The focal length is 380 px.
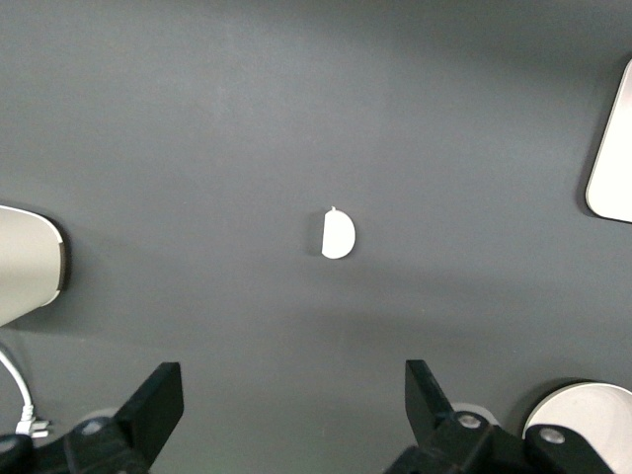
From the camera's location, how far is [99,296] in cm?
55.0

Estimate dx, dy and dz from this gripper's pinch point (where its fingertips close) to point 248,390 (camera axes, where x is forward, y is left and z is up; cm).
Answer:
(41.8, 9.8, -16.6)

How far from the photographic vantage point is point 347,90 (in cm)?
49.8

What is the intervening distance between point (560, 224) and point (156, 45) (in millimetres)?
595

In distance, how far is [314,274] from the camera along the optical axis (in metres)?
0.547

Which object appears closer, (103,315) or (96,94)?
(96,94)

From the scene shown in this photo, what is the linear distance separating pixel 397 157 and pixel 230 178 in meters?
0.227

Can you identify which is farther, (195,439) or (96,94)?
(195,439)

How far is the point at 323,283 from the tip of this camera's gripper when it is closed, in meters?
0.387

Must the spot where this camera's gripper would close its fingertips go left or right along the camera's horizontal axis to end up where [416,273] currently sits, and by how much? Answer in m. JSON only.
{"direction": "right", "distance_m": 0.149}

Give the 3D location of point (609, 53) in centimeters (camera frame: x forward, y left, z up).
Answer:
(49.2, -37.6, 24.2)

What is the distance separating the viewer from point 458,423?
0.106 meters

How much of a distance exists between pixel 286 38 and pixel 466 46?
23.1cm

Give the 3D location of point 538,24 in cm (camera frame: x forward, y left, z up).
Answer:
(48.4, -28.0, 27.7)

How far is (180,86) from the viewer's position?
495mm

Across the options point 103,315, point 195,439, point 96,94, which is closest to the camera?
point 96,94

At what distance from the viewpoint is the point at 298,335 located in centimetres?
56.5

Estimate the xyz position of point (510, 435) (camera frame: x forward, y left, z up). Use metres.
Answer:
(0.105, -0.053, -0.054)

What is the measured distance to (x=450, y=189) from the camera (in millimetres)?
525

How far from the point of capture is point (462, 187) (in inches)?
20.64

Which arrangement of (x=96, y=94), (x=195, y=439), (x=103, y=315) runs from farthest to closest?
(x=195, y=439) > (x=103, y=315) > (x=96, y=94)

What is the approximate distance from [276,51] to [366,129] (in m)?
0.152

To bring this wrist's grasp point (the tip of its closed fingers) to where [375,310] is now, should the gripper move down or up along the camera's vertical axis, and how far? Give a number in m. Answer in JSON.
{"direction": "down", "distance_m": 0.039}

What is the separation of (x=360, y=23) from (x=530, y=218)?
35.0cm

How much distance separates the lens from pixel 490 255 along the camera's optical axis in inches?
21.41

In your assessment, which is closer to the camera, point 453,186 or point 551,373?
point 453,186

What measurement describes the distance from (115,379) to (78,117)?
1.253 feet
